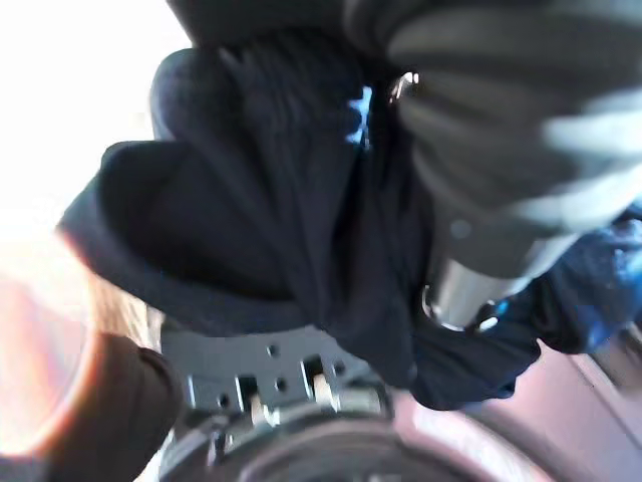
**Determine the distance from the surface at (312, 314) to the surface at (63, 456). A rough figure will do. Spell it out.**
Seventy-two millimetres.

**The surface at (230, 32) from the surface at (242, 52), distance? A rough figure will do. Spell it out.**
Four millimetres.

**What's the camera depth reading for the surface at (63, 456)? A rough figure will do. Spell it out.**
Seventy-nine millimetres.

